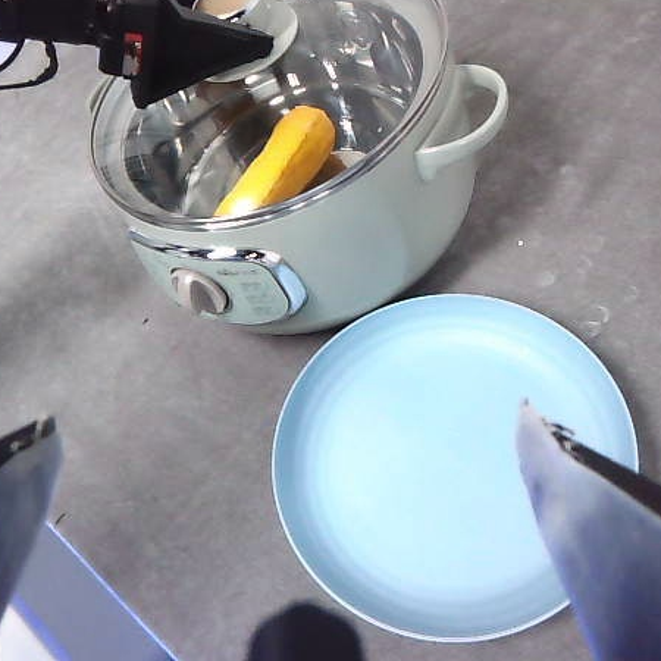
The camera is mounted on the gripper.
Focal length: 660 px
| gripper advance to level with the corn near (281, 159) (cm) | 34.0 |
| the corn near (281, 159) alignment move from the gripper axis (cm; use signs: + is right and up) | (-0.9, 0.3) |
